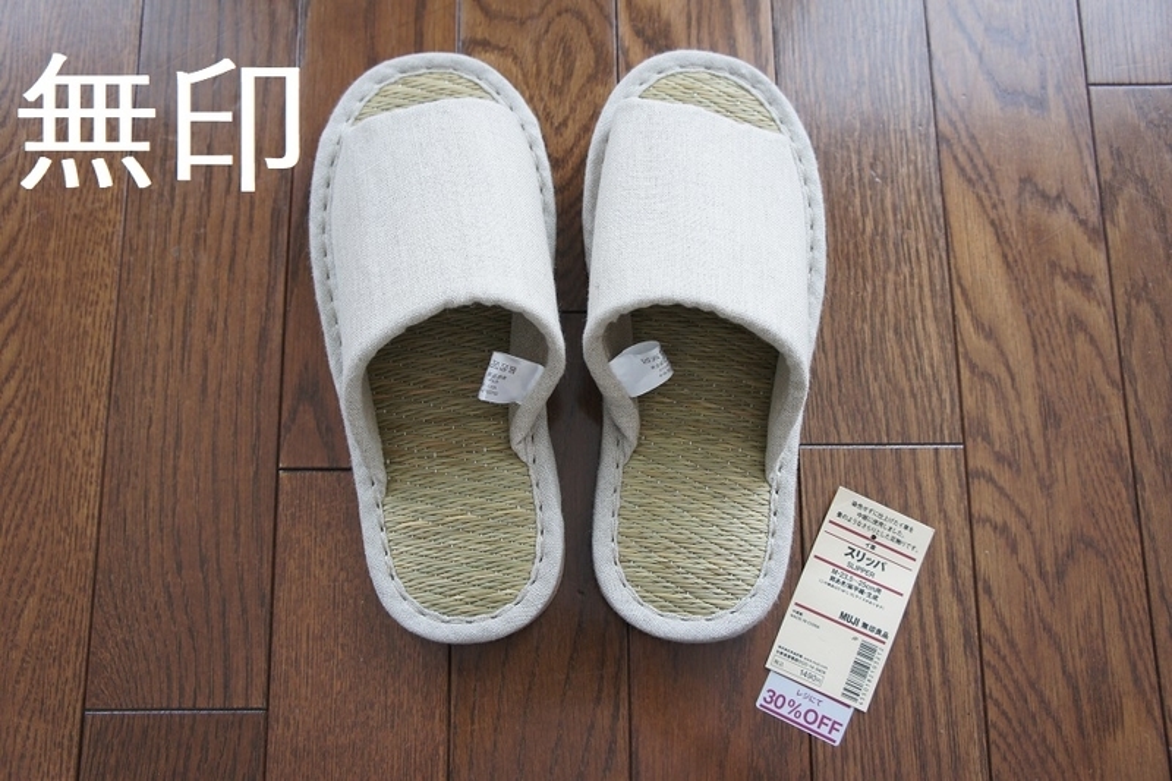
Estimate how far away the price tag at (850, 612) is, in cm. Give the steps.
Opposite edges: (887, 507), (815, 690)
Real size ≈ 8.5 cm
Apparent size = √((887 − 815)² + (690 − 507)²) = 197 px
Focal length ≈ 1110 px
Distance from the camera = focal length × real size ÷ apparent size = 1110 × 8.5 ÷ 197 = 47.9 cm
